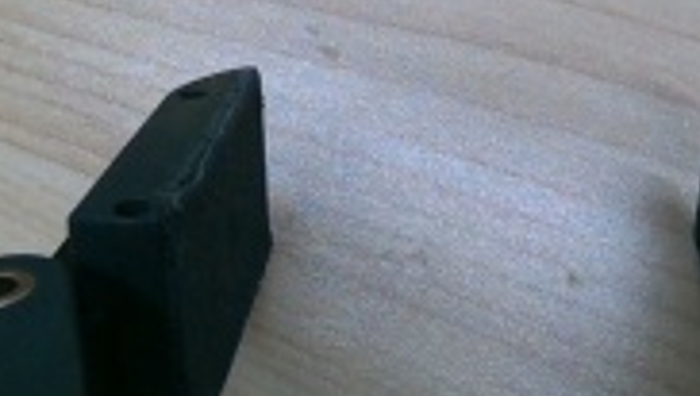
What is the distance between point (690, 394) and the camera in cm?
9.8

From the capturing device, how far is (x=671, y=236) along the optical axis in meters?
0.105

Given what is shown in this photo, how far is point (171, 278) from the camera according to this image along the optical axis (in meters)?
0.066

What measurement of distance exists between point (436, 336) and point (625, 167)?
34 millimetres

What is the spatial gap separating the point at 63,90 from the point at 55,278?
62 millimetres

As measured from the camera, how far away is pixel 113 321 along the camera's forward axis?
6.8cm

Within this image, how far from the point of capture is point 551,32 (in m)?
0.118

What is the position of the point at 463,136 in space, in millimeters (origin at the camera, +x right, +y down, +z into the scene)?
(16, -8, 113)

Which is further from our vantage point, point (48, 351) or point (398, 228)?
point (398, 228)

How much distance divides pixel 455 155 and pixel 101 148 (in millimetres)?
48

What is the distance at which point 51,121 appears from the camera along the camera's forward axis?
0.118 metres

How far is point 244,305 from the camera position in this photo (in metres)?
0.086

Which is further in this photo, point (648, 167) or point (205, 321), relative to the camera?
point (648, 167)

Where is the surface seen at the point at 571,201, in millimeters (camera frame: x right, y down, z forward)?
(29, 0, 108)

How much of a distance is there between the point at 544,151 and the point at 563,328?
0.94 inches

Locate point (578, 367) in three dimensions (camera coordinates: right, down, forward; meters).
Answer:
(0.027, 0.020, 0.100)

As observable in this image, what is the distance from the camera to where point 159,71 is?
120 mm

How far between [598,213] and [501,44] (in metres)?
0.029

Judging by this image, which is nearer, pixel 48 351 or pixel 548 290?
pixel 48 351

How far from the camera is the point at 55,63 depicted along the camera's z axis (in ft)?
0.400

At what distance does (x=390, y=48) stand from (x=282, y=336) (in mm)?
43
